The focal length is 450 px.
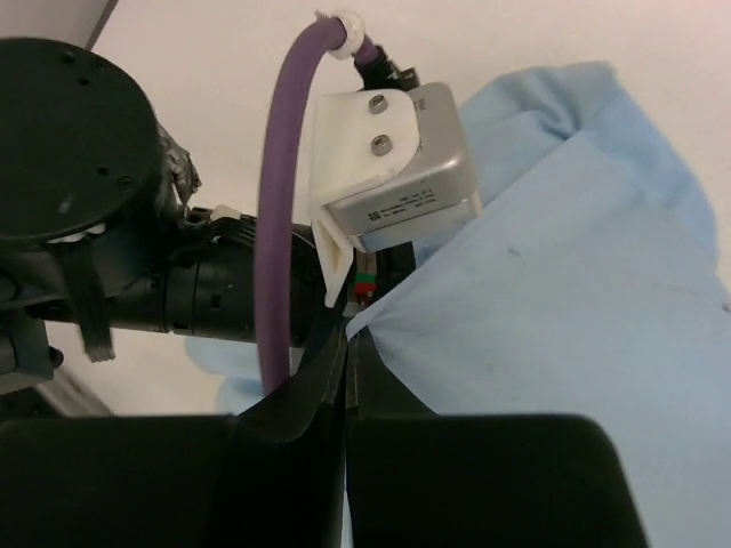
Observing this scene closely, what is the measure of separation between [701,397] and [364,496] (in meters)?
0.35

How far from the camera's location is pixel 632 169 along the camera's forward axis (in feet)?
1.05

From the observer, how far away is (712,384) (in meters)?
0.29

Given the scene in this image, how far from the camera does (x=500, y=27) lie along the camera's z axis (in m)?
0.43

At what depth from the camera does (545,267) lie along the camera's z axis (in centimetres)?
29.9

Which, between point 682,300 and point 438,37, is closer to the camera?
point 682,300

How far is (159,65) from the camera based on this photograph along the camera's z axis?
1.823 feet

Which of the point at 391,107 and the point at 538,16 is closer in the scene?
the point at 391,107

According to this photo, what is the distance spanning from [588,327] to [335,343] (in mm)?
234

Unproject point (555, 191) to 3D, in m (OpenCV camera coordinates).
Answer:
(0.129, -0.059, 0.308)

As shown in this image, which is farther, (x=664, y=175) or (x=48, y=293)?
(x=664, y=175)

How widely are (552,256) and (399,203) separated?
8.05 inches

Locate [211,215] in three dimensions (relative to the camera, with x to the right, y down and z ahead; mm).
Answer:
(-65, -26, 187)

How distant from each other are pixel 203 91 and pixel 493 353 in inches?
17.86

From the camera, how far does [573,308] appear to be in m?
0.30

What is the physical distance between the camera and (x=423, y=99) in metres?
0.13

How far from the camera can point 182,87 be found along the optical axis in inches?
21.26

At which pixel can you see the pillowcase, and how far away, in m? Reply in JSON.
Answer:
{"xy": [571, 297], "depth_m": 0.299}
